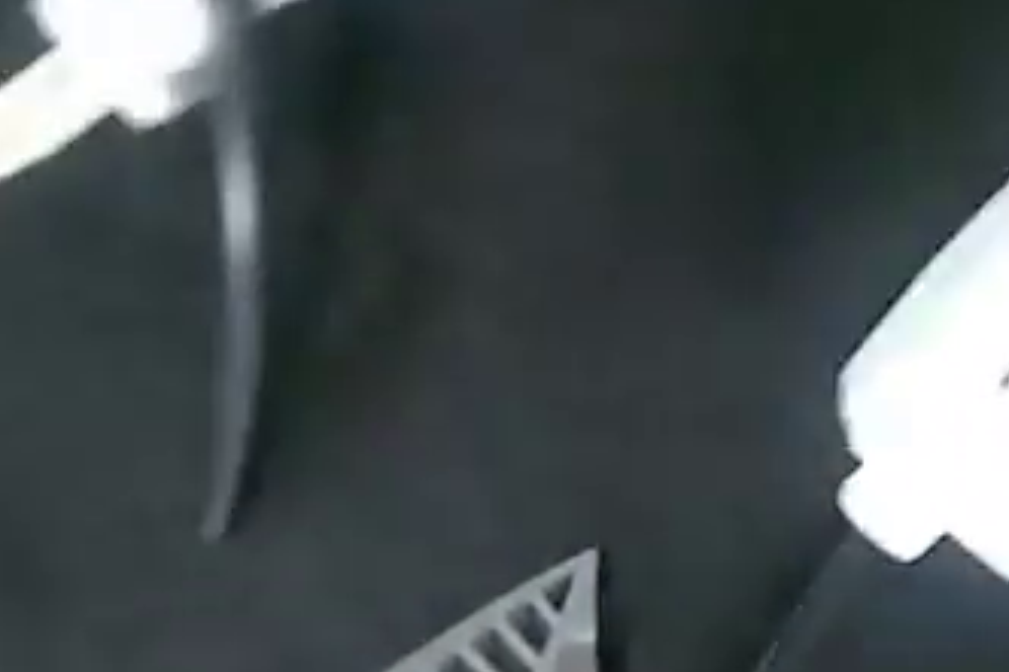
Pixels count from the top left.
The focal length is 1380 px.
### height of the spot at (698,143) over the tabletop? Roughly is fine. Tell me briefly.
Its height is 0 centimeters.

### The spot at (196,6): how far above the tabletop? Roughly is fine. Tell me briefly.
It's 2 centimeters up.

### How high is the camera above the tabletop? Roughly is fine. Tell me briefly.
It's 14 centimeters up.

